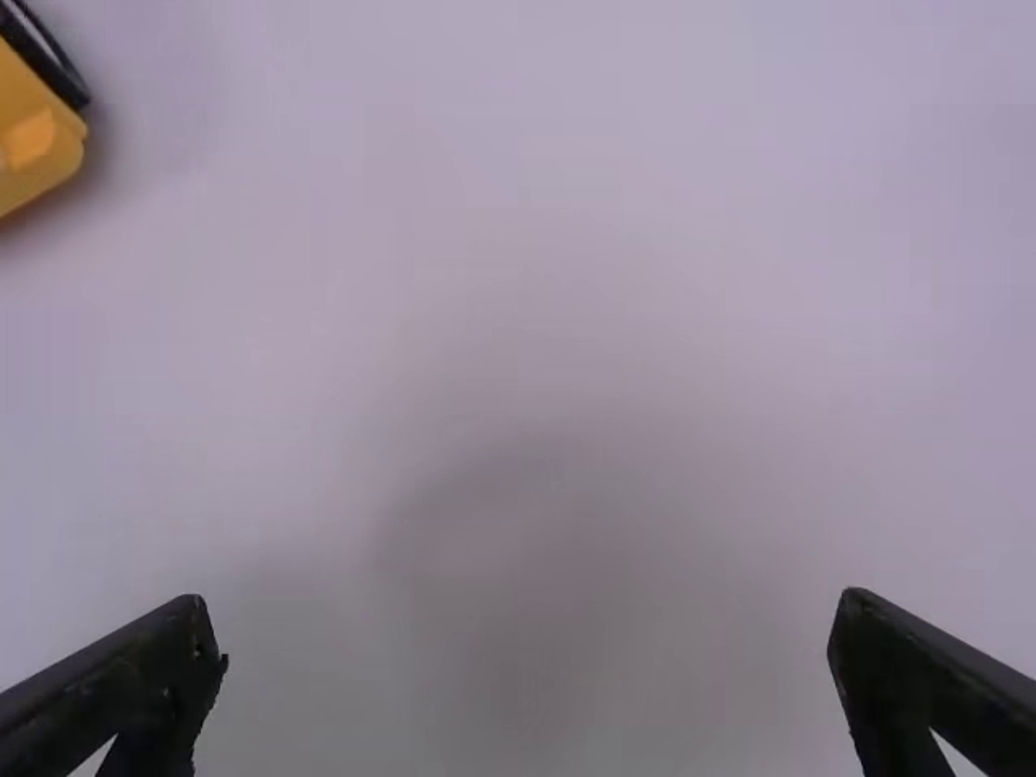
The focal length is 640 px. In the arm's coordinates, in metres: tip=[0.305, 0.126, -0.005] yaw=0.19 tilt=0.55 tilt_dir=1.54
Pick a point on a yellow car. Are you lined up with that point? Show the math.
Yellow car: at (44, 96)
Going straight down, the gripper lands at: (503, 582)
Gap right in the picture ≈ -0.077 m
Gap up in the picture ≈ 0.086 m
Picture right, in the arm's axes = (cos(yaw), sin(yaw)) = (cos(0.19), sin(0.19)) = (0.982, 0.189)
Picture up, in the arm's axes = (-sin(yaw), cos(yaw)) = (-0.189, 0.982)
Move = gap right * picture right + gap up * picture up = -0.077 * (0.982, 0.189) + 0.086 * (-0.189, 0.982) = (-0.092, 0.070) m
Goal = tip + move = (0.305, 0.126) + (-0.092, 0.070) = (0.213, 0.196) m
Distance to move = sqrt((-0.092)^2 + 0.070^2) = 0.116 m
Lined up (within 0.02 m)? 0.116 >= 0.02, so no
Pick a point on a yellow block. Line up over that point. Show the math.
Yellow block: at (41, 130)
Going straight down, the gripper lands at: (503, 582)
Gap right in the picture ≈ -0.078 m
Gap up in the picture ≈ 0.081 m
Picture right, in the arm's axes = (cos(yaw), sin(yaw)) = (cos(0.19), sin(0.19)) = (0.982, 0.189)
Picture up, in the arm's axes = (-sin(yaw), cos(yaw)) = (-0.189, 0.982)
Move = gap right * picture right + gap up * picture up = -0.078 * (0.982, 0.189) + 0.081 * (-0.189, 0.982) = (-0.092, 0.065) m
Goal = tip + move = (0.305, 0.126) + (-0.092, 0.065) = (0.213, 0.191) m
Distance to move = sqrt((-0.092)^2 + 0.065^2) = 0.113 m
Lined up already (within 0.02 m)? 0.113 >= 0.02, so no
